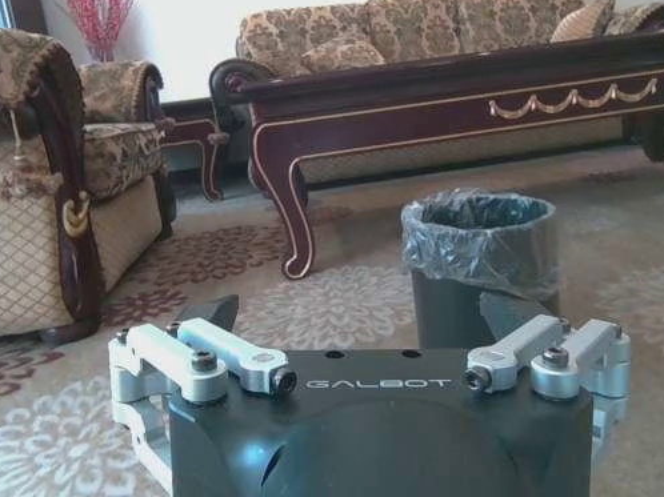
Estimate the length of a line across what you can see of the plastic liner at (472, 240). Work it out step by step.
Physical size ≈ 21.2 cm
Opposite edges: (403, 233), (557, 250)
Apparent size = √((557 − 403)² + (250 − 233)²) = 155 px
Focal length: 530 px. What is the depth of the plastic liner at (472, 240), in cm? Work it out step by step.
Depth = focal length × physical size / apparent size = 530 × 21.2 / 155 = 72.5 cm
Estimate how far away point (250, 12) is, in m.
3.217
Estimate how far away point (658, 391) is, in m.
0.723
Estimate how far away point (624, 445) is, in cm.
63.0
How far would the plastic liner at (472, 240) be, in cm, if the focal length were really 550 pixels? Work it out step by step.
Depth = focal length × physical size / apparent size = 550 × 21.2 / 155 = 75.2 cm
